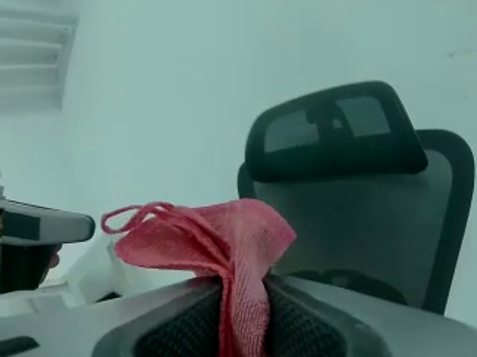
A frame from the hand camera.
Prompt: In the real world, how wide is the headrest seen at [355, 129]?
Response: 17.8 cm

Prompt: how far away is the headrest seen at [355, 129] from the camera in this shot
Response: 38.3 cm

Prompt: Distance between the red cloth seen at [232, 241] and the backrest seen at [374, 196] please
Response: 39.9 cm

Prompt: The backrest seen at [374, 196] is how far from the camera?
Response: 40.3 cm

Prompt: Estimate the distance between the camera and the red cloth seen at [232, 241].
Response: 9.3 cm

